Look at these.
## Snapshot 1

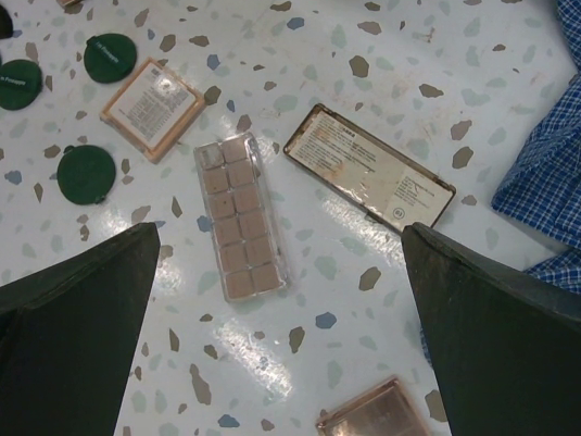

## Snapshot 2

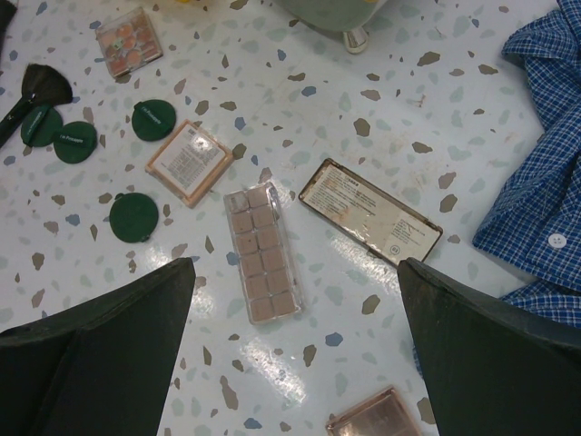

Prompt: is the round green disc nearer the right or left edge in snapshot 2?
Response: Left.

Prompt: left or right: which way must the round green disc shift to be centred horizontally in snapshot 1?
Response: Right.

